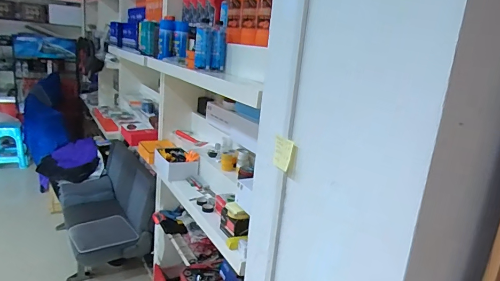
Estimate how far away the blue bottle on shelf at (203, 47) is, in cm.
145.7
